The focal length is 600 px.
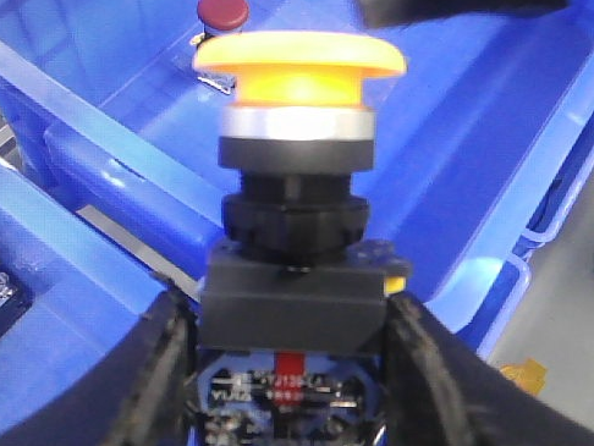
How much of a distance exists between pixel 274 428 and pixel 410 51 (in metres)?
0.47

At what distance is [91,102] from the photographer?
46.3 centimetres

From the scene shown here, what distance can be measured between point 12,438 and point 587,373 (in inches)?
51.23

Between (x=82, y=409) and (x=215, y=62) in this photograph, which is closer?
(x=82, y=409)

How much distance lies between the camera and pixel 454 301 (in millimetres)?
242

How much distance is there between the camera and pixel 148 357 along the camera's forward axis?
9.1cm

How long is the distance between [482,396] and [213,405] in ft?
0.17

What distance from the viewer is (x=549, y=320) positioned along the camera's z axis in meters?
1.25

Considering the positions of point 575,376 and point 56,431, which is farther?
point 575,376

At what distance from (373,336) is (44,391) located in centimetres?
32.5

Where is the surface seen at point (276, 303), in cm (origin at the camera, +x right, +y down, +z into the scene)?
(-0.4, 1.4, 10.6)

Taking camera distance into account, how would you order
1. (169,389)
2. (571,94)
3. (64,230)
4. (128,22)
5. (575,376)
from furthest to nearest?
(575,376), (128,22), (571,94), (64,230), (169,389)

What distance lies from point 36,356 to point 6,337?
0.02 meters

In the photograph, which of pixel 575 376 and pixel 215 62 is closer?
pixel 215 62

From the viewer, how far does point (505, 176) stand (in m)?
0.47

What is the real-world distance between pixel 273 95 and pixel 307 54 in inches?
0.40

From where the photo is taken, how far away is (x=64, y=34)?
39.9 centimetres

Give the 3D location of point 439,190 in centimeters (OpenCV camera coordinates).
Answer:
(10.9, -2.6, 46.3)

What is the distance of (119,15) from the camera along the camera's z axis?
431mm

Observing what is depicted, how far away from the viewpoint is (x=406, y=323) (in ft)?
0.34

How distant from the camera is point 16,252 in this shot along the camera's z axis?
340mm

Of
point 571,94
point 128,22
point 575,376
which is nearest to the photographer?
point 571,94

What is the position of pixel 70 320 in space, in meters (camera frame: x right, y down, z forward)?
(-0.149, 0.064, 0.394)
